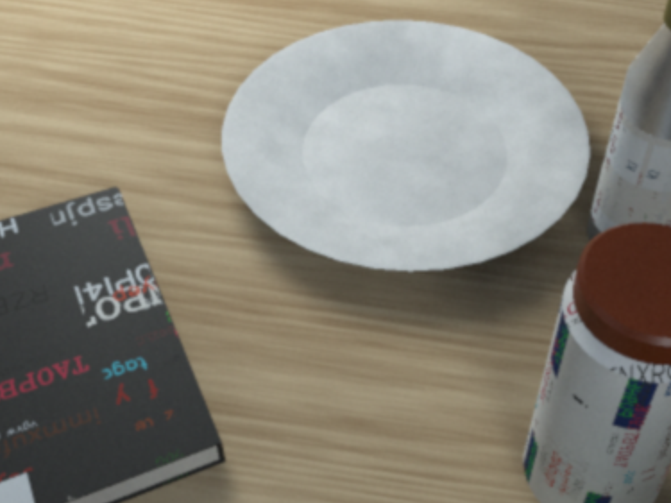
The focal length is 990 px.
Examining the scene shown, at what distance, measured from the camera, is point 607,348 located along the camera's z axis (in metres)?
0.341

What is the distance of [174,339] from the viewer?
1.575 ft

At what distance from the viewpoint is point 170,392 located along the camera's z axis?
0.460 metres

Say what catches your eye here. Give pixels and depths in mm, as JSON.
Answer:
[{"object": "bottle", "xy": [668, 111], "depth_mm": 445}, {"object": "jar", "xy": [627, 371], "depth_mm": 338}]

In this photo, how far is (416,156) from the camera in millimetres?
580

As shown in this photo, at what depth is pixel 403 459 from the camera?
455mm

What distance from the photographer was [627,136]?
0.471m

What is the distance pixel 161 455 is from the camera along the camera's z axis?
439 mm

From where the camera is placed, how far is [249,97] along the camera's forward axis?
1.951ft
